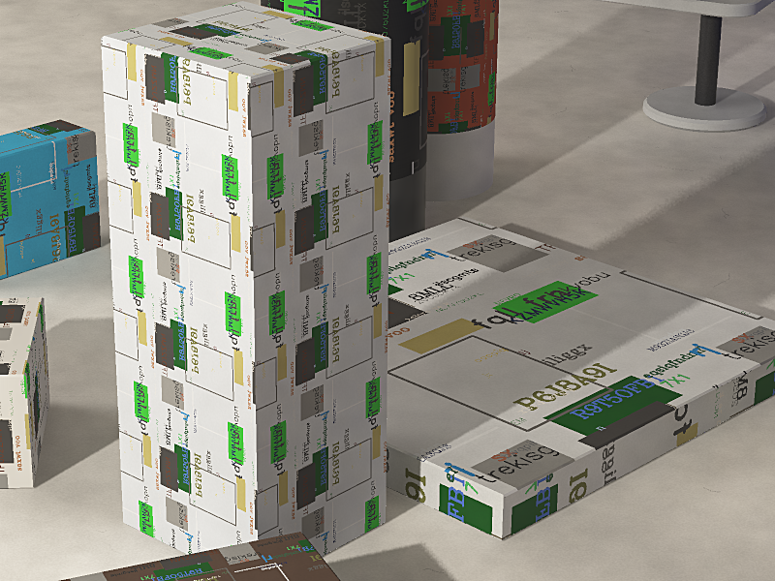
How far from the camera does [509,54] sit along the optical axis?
4.640ft

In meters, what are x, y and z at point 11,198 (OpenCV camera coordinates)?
(-0.189, -0.046, 1.008)

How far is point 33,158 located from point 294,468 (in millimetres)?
337

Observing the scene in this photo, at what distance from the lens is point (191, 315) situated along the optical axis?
721 mm

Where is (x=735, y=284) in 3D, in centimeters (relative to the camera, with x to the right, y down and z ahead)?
(17.8, -0.3, 102.3)

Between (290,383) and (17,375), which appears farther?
(17,375)

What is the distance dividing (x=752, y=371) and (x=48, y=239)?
0.374 meters

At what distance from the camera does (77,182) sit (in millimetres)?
1037

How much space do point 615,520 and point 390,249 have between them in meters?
0.258

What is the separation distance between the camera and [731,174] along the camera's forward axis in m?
1.181

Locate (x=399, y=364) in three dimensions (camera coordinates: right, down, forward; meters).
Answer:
(0.005, 0.033, 0.880)

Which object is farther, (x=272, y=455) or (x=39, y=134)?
(x=39, y=134)

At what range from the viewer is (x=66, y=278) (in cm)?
102.1

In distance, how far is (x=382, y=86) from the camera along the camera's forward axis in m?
0.717

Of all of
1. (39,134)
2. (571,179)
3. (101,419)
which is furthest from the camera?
(571,179)

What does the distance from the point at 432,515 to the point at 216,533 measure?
0.095 m

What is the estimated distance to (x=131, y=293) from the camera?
0.741 metres

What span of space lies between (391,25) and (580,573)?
1.177 feet

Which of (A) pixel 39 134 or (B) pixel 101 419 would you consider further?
(A) pixel 39 134

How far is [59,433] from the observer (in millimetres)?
859

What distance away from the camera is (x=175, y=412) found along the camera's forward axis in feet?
2.439

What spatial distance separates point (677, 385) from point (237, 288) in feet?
0.802

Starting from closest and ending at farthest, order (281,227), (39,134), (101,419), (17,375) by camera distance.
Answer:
1. (281,227)
2. (17,375)
3. (101,419)
4. (39,134)
